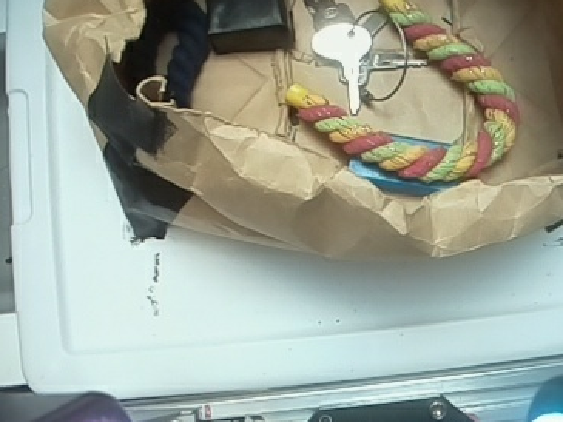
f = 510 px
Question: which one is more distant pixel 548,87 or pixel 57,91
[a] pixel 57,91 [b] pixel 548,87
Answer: [a] pixel 57,91

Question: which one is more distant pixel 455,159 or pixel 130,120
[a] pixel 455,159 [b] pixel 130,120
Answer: [a] pixel 455,159

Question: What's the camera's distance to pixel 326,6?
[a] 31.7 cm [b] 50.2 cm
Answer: [a] 31.7 cm

